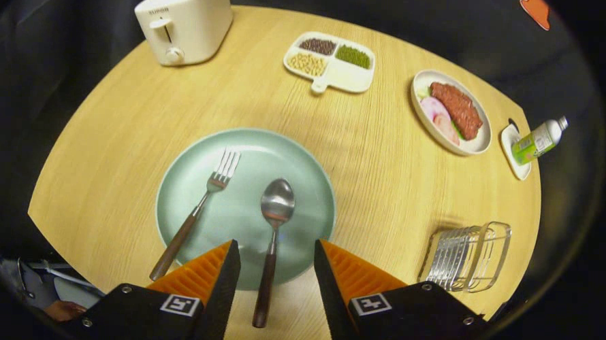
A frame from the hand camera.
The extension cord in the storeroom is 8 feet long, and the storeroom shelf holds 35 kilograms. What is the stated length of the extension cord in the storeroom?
The extension cord is 8 feet long.
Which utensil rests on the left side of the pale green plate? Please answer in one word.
Fork
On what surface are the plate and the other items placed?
A light wooden table
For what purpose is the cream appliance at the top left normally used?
Toasting bread
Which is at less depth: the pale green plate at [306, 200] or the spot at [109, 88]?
pale green plate at [306, 200]
